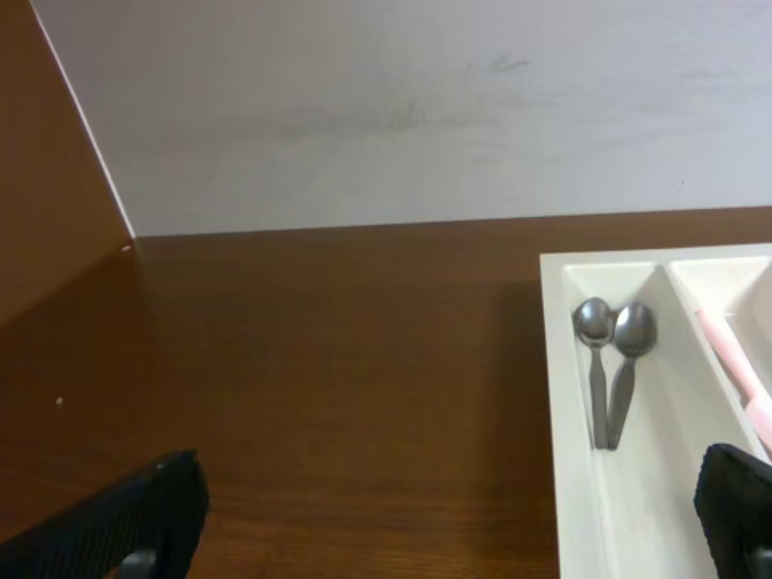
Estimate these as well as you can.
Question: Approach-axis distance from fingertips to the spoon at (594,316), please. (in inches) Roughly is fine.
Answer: 11 in

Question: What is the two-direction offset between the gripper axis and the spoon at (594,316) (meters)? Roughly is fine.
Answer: right 0.11 m; down 0.12 m

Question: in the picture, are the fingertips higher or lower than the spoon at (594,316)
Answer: lower

